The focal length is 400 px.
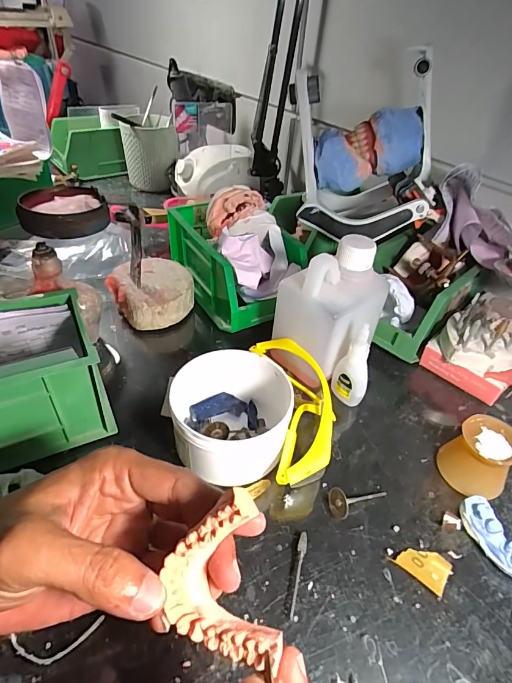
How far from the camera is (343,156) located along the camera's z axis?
0.43m

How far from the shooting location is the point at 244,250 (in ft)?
1.30

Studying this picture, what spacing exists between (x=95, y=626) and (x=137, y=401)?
0.609ft

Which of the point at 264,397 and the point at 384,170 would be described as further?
the point at 384,170

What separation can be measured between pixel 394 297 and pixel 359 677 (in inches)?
12.45

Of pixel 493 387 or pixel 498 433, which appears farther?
pixel 493 387

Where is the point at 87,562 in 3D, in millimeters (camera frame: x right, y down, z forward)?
(-68, 90, 161)

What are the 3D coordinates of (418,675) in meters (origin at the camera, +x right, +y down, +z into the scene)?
(0.093, 0.192, 0.228)

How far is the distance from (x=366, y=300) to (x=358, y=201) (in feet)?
0.79

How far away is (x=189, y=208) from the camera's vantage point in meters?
0.48

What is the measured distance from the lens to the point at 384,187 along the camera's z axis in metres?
0.53

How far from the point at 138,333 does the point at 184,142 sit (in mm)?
612

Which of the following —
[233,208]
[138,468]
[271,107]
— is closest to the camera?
[138,468]

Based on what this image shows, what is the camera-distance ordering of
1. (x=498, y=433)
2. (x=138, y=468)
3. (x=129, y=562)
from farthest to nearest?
(x=498, y=433) → (x=138, y=468) → (x=129, y=562)

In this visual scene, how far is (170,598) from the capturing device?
0.577ft

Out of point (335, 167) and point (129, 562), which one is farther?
point (335, 167)

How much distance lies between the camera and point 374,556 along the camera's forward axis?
27.6 cm

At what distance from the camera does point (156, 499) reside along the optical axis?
20.2 cm

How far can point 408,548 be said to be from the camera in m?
0.28

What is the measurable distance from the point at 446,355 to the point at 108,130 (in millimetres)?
681

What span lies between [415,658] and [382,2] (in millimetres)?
691

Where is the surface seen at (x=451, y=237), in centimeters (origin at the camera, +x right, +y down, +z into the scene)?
(21.8, -11.5, 44.4)

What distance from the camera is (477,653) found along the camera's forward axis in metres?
0.24
